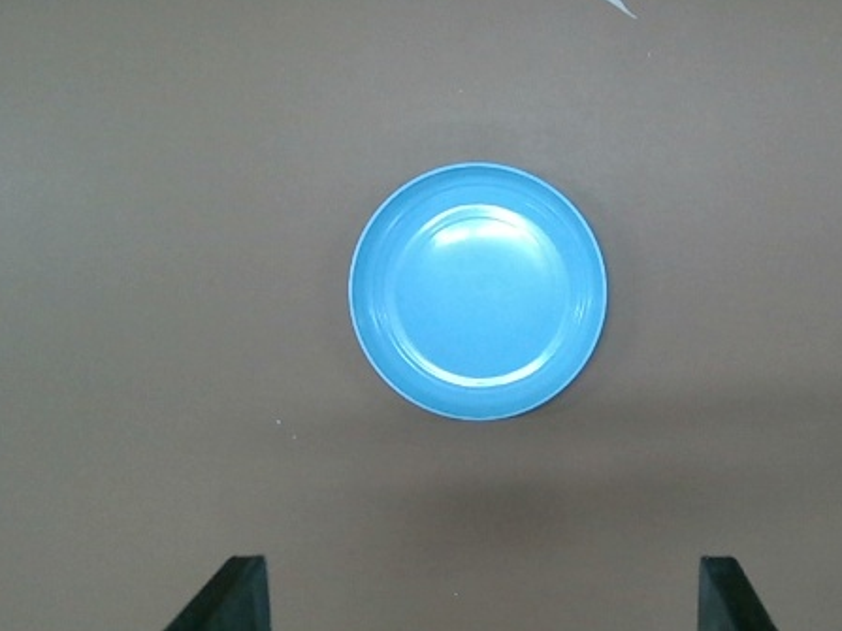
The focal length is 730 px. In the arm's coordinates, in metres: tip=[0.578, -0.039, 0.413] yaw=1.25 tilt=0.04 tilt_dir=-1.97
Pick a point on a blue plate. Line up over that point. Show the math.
Blue plate: pixel (477, 292)
Going straight down, the gripper lands at: (537, 330)
Error right in the image ≈ -0.047 m
Error up in the image ≈ 0.030 m
Image right, in the arm's axes = (cos(yaw), sin(yaw)) = (cos(1.25), sin(1.25)) = (0.315, 0.949)
Image up, in the arm's axes = (-sin(yaw), cos(yaw)) = (-0.949, 0.315)
Move = error right × image right + error up × image up = -0.047 × (0.315, 0.949) + 0.030 × (-0.949, 0.315) = (-0.043, -0.035) m
Goal = tip + move = (0.578, -0.039) + (-0.043, -0.035) = (0.535, -0.074) m
Distance to move = √((-0.043)² + (-0.035)²) = 0.055 m
Lined up already (within 0.02 m)? 0.055 ≥ 0.02, so no
